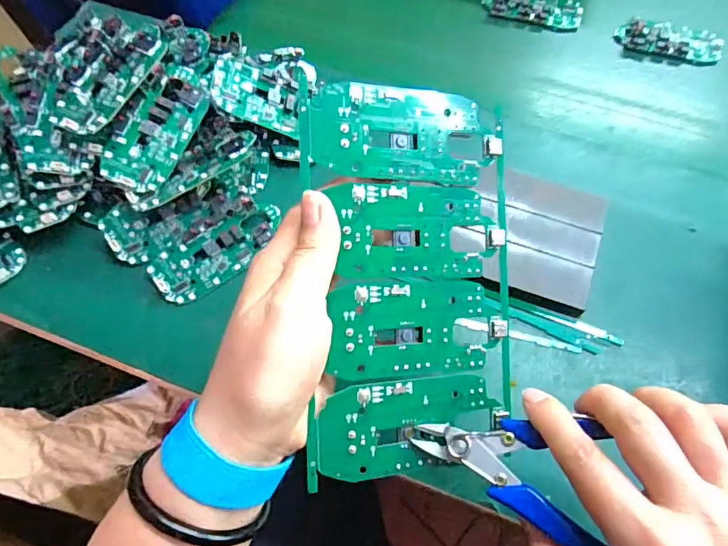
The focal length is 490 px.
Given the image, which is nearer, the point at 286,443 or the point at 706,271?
the point at 286,443

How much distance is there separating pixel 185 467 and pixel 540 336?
0.233 m

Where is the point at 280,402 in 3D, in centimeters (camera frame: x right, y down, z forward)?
(-3.2, 5.2, 19.6)

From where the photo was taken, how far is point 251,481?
0.690ft

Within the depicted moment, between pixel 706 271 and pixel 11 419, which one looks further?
pixel 11 419

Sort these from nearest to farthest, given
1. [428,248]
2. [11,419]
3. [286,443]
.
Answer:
[286,443] → [428,248] → [11,419]

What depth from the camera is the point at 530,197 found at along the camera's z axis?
362mm

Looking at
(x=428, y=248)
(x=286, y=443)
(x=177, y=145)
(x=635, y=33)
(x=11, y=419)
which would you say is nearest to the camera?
(x=286, y=443)

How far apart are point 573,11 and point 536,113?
14.1 centimetres

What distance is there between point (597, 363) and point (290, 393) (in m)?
0.219

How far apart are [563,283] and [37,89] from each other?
390 millimetres

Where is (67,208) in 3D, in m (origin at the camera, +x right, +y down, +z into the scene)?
(-0.209, -0.046, 0.365)

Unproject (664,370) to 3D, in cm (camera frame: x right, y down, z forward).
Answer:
(20.2, 6.6, 31.0)

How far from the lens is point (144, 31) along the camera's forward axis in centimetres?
35.5

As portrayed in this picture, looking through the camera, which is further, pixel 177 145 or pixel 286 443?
pixel 177 145

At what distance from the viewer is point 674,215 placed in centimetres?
35.8

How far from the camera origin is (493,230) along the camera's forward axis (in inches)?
9.94

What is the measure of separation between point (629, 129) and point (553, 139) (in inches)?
2.89

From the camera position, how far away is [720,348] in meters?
0.314

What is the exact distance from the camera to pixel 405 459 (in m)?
0.239

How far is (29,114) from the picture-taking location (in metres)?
0.354

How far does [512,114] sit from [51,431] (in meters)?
0.517

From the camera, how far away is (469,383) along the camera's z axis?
0.819 ft
